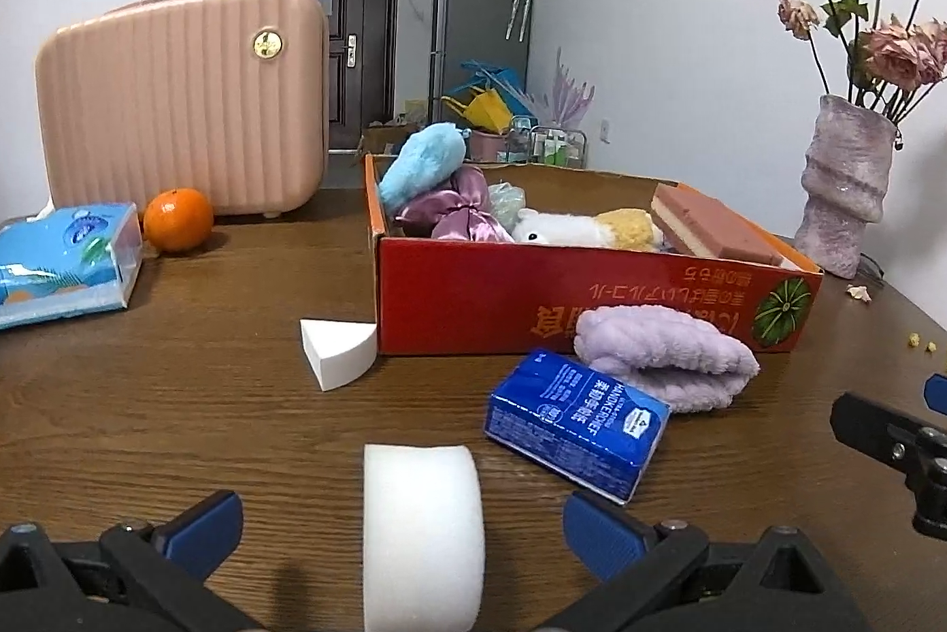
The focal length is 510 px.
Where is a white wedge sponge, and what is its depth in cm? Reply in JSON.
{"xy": [341, 349], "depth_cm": 25.7}
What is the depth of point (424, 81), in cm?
411.8
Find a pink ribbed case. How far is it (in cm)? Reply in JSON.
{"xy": [160, 95], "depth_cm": 38.9}
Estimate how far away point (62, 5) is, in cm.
171.9
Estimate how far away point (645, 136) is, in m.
1.400
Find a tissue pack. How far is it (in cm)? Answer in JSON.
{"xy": [587, 426], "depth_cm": 20.3}
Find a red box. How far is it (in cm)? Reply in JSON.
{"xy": [443, 297], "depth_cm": 26.7}
